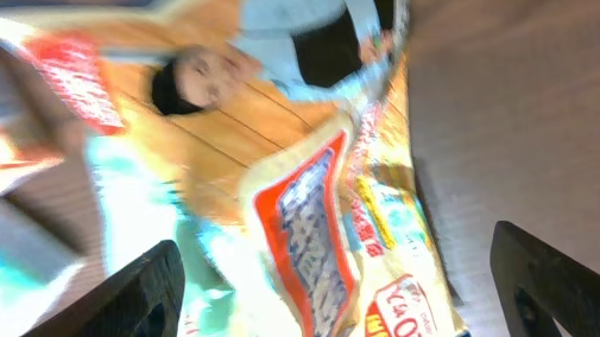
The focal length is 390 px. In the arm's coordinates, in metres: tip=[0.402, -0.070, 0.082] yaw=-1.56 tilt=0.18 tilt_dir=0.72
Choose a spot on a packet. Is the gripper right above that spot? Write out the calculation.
Packet: pixel (1, 151)
Going straight down, the gripper lands at: (348, 141)
Offset right in the image ≈ -0.160 m
Offset up in the image ≈ -0.003 m
Image right, in the arm's axes = (cos(yaw), sin(yaw)) = (cos(-1.56), sin(-1.56)) = (0.011, -1.000)
Image up, in the arm's axes = (-sin(yaw), cos(yaw)) = (1.000, 0.011)
Move = offset right × image right + offset up × image up = -0.160 × (0.011, -1.000) + (-0.003) × (1.000, 0.011) = (-0.005, 0.160) m
New position = tip + move = (0.402, -0.070) + (-0.005, 0.160) = (0.397, 0.090) m
Distance to move = √((-0.005)² + 0.160²) = 0.160 m
Lined up (within 0.02 m)? 0.160 ≥ 0.02, so no
